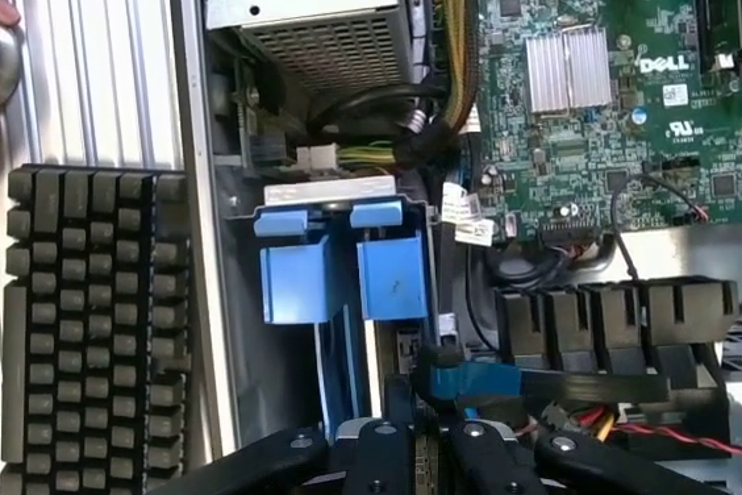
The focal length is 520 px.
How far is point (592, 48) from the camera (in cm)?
28.6
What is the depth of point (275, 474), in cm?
9.2
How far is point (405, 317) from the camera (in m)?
0.181
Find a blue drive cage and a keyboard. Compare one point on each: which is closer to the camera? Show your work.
Blue drive cage: pixel (340, 271), depth ≈ 19.6 cm
Keyboard: pixel (92, 345), depth ≈ 32.1 cm
Compare the depths: 19.6 < 32.1
Closer to the camera: blue drive cage
